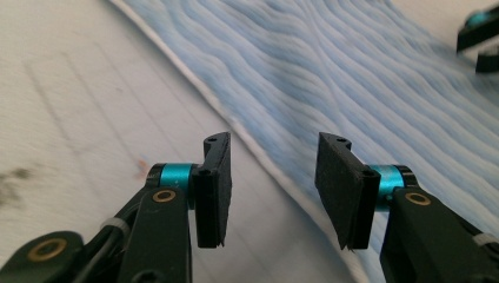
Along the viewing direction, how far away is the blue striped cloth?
Approx. 18 centimetres.

